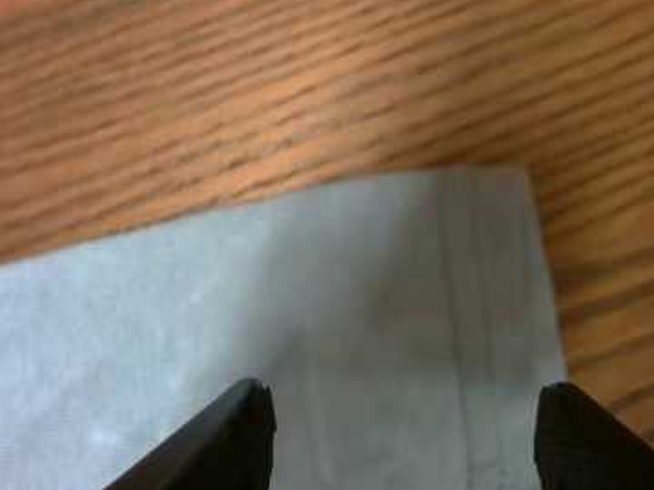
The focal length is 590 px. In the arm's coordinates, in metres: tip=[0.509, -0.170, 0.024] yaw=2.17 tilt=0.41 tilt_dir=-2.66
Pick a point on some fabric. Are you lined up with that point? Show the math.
Fabric: at (354, 290)
Going straight down, the gripper lands at: (395, 363)
Error right in the picture: about -0.008 m
Error up in the picture: about 0.014 m
Picture right, in the arm's axes = (cos(yaw), sin(yaw)) = (cos(2.17), sin(2.17)) = (-0.564, 0.826)
Picture up, in the arm's axes = (-sin(yaw), cos(yaw)) = (-0.826, -0.564)
Move = error right * picture right + error up * picture up = -0.008 * (-0.564, 0.826) + 0.014 * (-0.826, -0.564) = (-0.007, -0.015) m
New position = tip + move = (0.509, -0.170) + (-0.007, -0.015) = (0.502, -0.185) m
Length of the move = sqrt((-0.007)^2 + (-0.015)^2) = 0.017 m
Lined up (within 0.02 m)? 0.017 < 0.02, so yes
